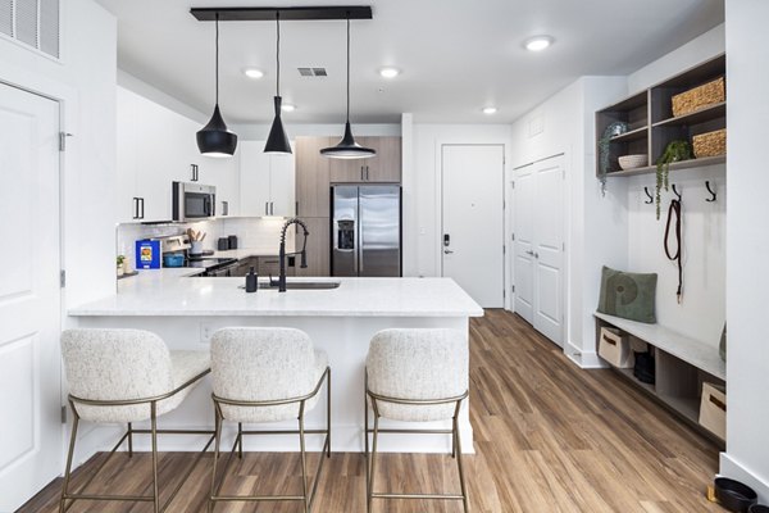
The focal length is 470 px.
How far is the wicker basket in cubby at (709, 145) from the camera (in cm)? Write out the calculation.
Edges: (692, 143), (726, 143)
Real size ~ 20.1 cm
Apparent size = 726 - 692 = 34 px
Depth = focal length * real size / apparent size = 470 * 20.1 / 34 = 277.9 cm
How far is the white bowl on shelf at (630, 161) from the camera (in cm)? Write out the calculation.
Edges: (618, 163), (647, 160)
Real size ~ 22.4 cm
Apparent size = sqrt((647 - 618)**2 + (163 - 160)**2) = 29 px
Depth = focal length * real size / apparent size = 470 * 22.4 / 29 = 363.0 cm
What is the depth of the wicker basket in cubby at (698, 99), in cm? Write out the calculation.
Edges: (671, 110), (725, 87)
Real size ~ 35.4 cm
Apparent size = sqrt((725 - 671)**2 + (110 - 87)**2) = 59 px
Depth = focal length * real size / apparent size = 470 * 35.4 / 59 = 282.0 cm
